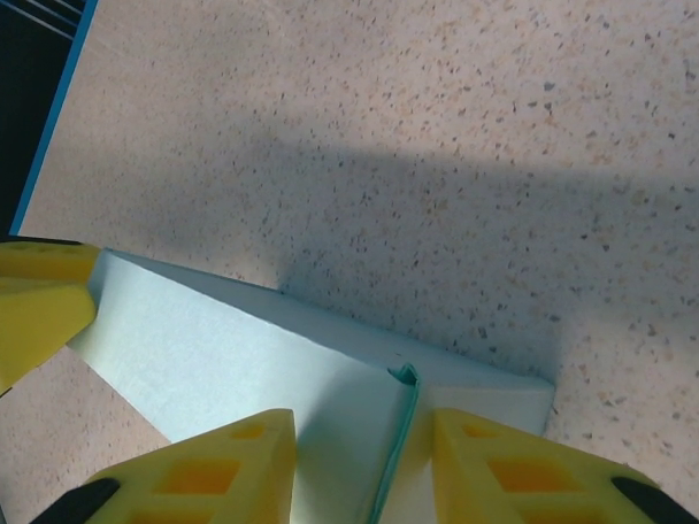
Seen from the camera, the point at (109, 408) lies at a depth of 34.9 centimeters.
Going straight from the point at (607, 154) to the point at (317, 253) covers 14.4 centimeters.
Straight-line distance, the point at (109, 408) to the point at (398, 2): 35.0 centimeters.
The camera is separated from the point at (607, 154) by 16.6 centimeters.
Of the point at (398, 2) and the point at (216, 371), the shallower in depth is the point at (216, 371).
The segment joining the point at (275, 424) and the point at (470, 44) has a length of 20.1 centimeters.
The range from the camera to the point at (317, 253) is 24.7 centimeters.
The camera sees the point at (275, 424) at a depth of 8.2 centimeters.
